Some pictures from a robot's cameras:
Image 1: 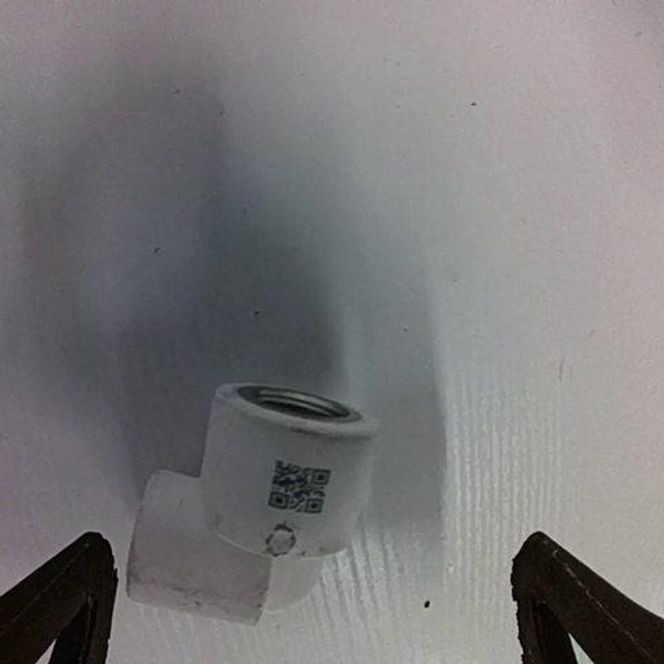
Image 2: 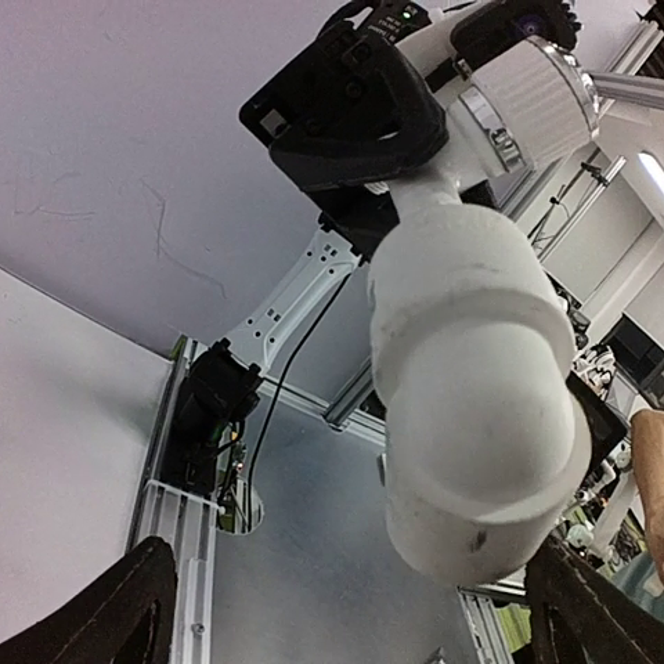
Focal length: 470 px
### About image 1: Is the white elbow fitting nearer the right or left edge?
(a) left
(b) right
a

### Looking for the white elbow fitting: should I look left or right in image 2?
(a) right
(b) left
a

